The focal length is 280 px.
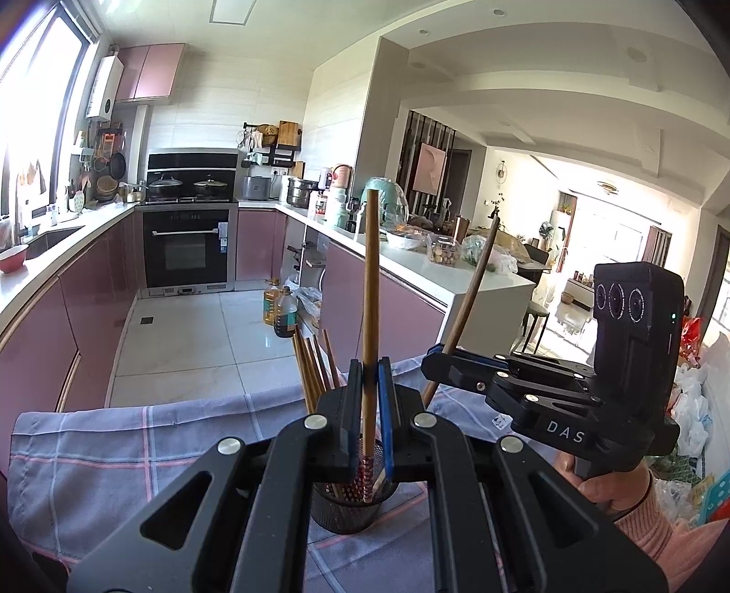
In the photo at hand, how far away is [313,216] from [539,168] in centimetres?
544.2

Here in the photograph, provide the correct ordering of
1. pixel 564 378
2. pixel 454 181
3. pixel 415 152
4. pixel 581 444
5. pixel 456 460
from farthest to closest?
pixel 454 181, pixel 415 152, pixel 564 378, pixel 581 444, pixel 456 460

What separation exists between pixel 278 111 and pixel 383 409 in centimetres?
306.0

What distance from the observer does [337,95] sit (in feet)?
6.221

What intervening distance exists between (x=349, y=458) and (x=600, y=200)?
270.12 inches

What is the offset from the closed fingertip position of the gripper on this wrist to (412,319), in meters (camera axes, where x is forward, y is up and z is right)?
(0.810, -0.048, 0.150)

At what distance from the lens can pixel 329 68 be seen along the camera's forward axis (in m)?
1.984

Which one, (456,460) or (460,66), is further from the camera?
(460,66)

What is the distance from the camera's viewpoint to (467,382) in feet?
0.505

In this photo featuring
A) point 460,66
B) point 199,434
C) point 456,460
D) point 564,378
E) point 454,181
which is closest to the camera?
point 456,460

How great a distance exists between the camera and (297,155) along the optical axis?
2599 millimetres

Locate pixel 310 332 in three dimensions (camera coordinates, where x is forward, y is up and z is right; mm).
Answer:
(1788, -244, -368)

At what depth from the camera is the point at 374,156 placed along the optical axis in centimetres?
179.5

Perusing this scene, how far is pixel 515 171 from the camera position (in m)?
4.469

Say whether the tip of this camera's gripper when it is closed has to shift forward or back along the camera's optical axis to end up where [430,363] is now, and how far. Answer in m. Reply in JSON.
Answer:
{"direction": "forward", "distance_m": 0.040}

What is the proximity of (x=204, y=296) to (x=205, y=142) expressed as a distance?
58.01 inches

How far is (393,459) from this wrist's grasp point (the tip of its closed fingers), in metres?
0.064

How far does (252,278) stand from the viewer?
2373mm

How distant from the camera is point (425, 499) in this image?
0.282m

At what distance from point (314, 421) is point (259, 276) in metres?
2.530

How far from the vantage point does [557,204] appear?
5.271 m

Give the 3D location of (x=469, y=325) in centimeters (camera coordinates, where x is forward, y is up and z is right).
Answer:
(88.1, -9.9, 33.5)

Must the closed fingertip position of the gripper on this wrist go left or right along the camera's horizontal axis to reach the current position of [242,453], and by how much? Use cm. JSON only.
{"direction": "left", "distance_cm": 3.4}

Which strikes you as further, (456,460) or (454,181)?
(454,181)

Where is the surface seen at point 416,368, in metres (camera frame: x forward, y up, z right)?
(0.543, -0.147, 0.098)

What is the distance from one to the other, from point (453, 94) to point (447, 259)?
2296 mm

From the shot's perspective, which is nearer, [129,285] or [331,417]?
[331,417]
